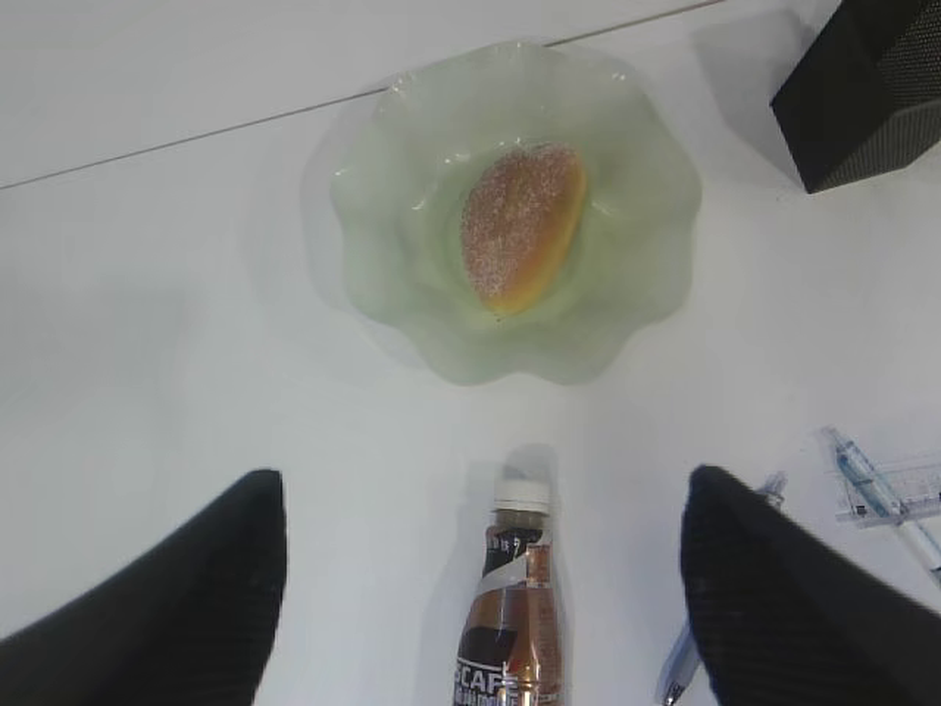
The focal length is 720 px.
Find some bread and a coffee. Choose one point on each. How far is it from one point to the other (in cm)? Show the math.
Bread: pixel (522, 227), depth: about 41.3 cm
Coffee: pixel (507, 634), depth: about 37.8 cm
Offset across the image: about 21.7 cm
Depth offset = 41.3 - 37.8 = 3.5 cm
Total distance = sqrt(offset across the image^2 + depth offset^2) = sqrt(21.7^2 + 3.5^2) = 22.0 cm
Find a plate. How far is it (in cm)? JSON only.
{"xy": [384, 281], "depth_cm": 43.9}
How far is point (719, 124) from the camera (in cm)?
49.8
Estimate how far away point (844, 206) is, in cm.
48.3
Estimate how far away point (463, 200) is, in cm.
48.0
